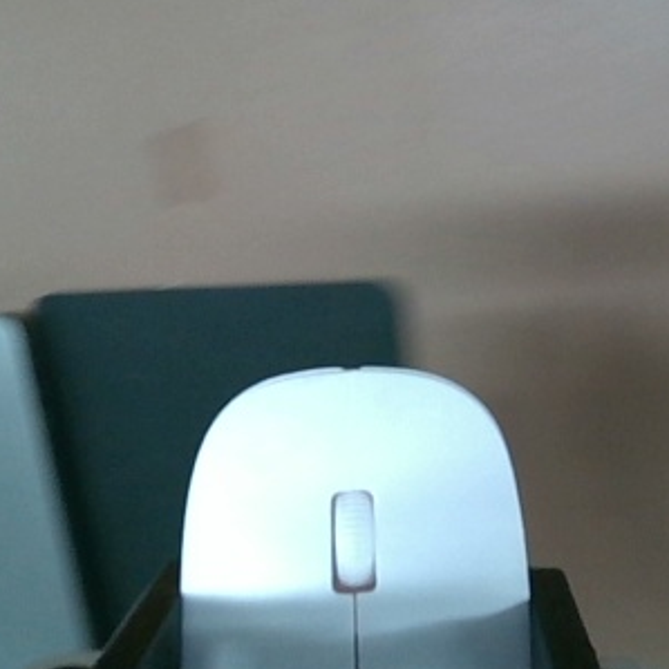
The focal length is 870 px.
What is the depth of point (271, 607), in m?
0.155
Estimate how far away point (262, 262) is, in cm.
33.8
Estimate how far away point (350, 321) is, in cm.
33.4
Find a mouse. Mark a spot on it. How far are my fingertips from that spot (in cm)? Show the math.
Where the fingertips would meet: at (362, 608), depth: about 16.4 cm
Mouse: at (356, 663), depth: about 15.3 cm
Ahead = object depth - fingertip depth = 15.3 - 16.4 = -1.1 cm
Right of the fingertips: about 0.0 cm
Down from the fingertips: about 0.6 cm
Distance = sqrt(ahead^2 + right^2 + down^2) = sqrt((-1.1)^2 + 0.0^2 + 0.6^2) = 1.3 cm
